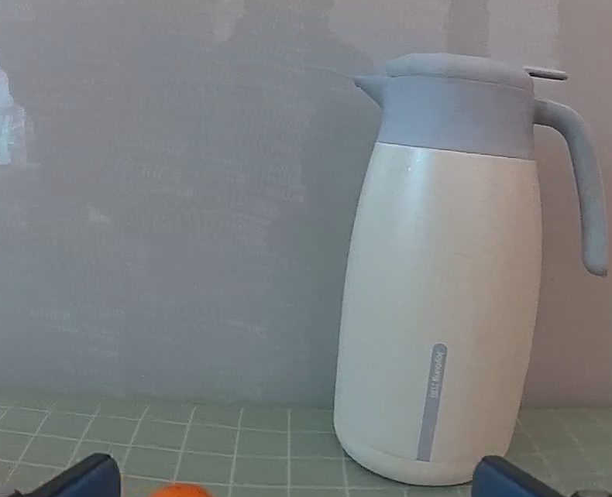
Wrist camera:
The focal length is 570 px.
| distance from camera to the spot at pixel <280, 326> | 47.2 centimetres |
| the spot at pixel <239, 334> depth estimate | 47.3 centimetres |
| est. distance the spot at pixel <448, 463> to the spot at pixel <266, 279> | 20.6 centimetres |
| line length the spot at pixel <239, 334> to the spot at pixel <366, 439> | 15.5 centimetres |
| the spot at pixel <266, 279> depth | 46.5 centimetres |
